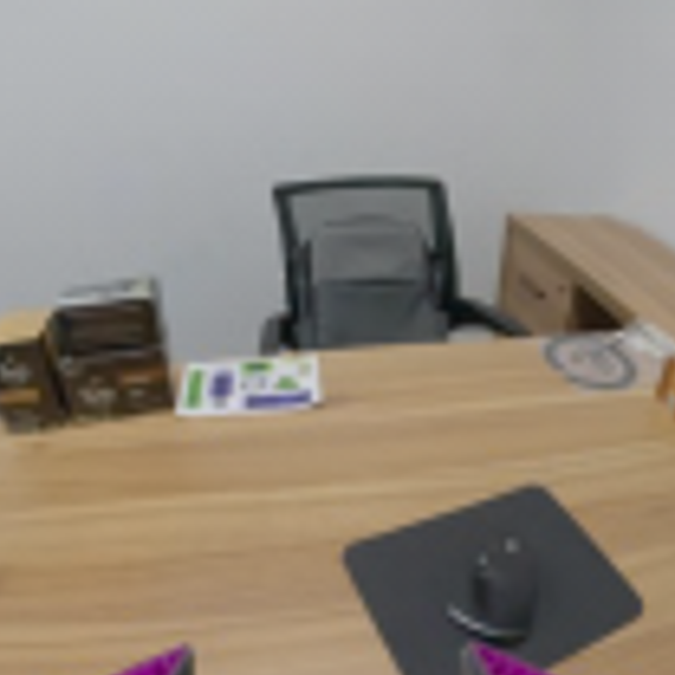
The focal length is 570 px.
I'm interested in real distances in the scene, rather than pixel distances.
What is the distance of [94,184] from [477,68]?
1317 millimetres

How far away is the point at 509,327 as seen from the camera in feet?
4.245

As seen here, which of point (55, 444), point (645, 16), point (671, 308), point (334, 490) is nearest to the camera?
point (334, 490)

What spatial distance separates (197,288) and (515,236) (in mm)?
1068

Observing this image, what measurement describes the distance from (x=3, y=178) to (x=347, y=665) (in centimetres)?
187.4

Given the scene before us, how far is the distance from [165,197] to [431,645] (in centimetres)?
167.6

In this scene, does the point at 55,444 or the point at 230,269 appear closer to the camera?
the point at 55,444

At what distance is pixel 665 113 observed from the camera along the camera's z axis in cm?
143.5

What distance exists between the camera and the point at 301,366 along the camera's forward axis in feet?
2.784

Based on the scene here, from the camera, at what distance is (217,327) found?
202.8 cm

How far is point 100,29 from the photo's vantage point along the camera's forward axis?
1.493m

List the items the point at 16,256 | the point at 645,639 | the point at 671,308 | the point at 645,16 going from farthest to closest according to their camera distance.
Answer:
the point at 16,256 > the point at 645,16 > the point at 671,308 > the point at 645,639

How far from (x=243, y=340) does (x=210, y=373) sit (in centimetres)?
123.1

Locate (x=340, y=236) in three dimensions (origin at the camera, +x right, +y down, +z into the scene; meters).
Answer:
(0.007, -0.221, 1.222)

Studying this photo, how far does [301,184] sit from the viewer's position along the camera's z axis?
4.340ft

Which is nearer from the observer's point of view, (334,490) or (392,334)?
(334,490)

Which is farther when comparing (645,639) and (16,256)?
(16,256)

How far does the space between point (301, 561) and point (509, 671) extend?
0.432 metres

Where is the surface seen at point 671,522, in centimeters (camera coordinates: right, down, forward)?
(39.4, 19.8, 55.6)

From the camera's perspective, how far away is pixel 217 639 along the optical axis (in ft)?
1.446

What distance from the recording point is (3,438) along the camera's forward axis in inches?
27.58

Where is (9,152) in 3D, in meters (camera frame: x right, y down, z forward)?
(-1.079, -0.678, 1.609)

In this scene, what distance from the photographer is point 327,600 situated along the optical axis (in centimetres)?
48.2
